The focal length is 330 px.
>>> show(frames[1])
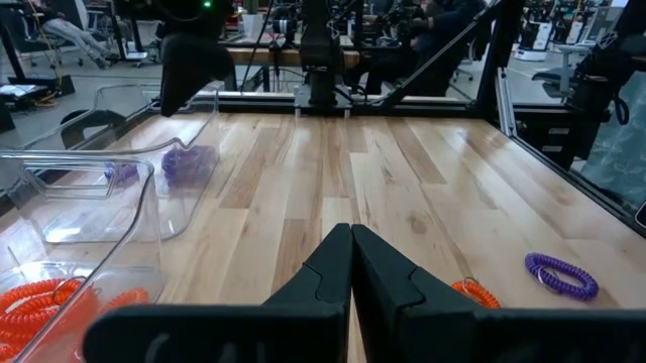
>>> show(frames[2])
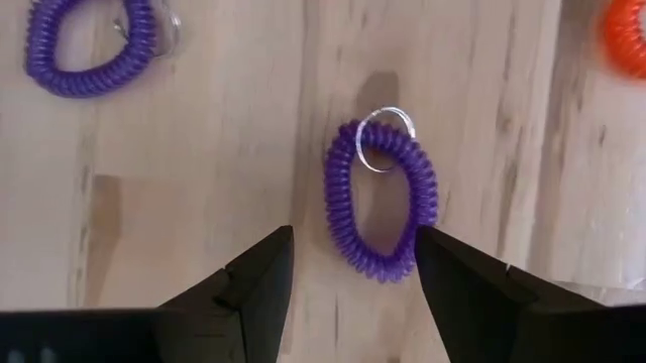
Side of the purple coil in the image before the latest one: right.
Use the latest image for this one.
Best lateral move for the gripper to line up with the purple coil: left.
